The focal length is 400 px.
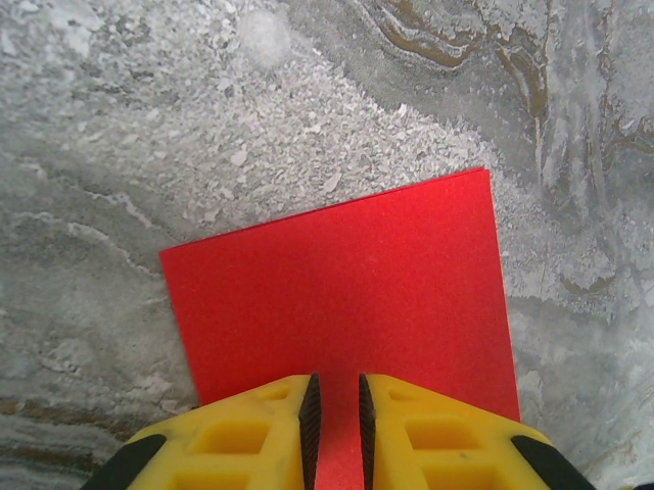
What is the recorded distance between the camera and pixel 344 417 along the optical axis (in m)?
0.100

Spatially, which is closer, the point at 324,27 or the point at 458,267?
the point at 324,27

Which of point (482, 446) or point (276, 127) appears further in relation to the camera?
point (276, 127)

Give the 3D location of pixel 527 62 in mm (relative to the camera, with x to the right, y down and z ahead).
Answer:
(65, -61, 132)

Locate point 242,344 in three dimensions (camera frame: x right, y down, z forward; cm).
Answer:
(-1.9, 2.1, 8.4)

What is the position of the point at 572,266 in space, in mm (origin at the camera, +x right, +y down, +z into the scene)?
(90, 8, 149)

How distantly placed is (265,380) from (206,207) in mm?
39

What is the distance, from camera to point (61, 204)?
0.069m

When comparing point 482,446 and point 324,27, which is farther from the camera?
point 324,27

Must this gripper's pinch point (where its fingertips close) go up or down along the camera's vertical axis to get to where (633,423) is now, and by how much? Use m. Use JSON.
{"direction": "down", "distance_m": 0.045}

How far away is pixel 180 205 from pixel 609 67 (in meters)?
0.173

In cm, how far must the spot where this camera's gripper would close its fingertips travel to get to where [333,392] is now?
0.5

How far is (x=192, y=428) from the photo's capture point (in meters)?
0.065

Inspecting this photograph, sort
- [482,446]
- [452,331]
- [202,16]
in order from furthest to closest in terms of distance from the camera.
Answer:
1. [452,331]
2. [202,16]
3. [482,446]

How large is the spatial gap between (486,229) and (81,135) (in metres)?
0.106

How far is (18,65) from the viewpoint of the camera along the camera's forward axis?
6.5 centimetres

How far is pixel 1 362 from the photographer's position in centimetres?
6.6

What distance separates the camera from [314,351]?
0.308 ft

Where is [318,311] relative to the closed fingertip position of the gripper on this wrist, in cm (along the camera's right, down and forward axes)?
(-0.5, -2.0, 0.1)

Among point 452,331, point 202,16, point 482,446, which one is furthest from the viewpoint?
point 452,331

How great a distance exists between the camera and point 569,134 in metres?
0.146

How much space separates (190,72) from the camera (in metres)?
0.079

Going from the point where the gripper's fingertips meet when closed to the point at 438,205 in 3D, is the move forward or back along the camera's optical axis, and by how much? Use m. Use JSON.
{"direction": "forward", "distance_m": 0.019}

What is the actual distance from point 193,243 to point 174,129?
0.89 inches

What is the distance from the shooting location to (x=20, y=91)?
0.066m

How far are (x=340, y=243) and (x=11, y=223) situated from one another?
0.208 feet

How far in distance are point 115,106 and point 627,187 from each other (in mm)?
191
